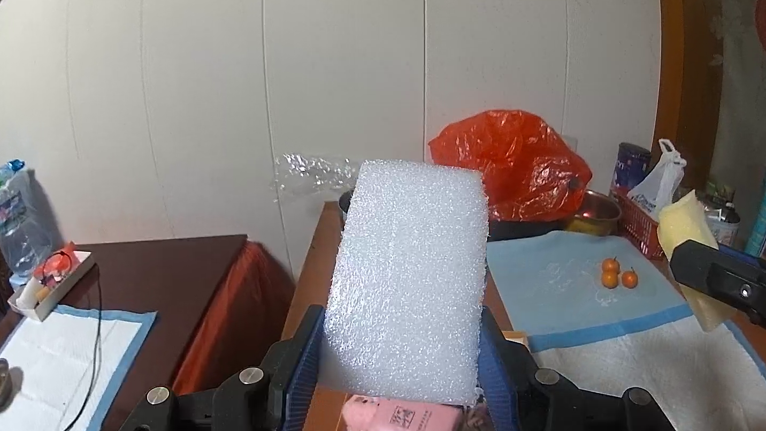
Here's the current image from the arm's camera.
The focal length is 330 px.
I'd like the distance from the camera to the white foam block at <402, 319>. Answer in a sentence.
The white foam block at <402, 319> appears at a camera distance of 109 millimeters.
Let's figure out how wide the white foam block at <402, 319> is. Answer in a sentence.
The real-world width of the white foam block at <402, 319> is close to 54 millimeters.
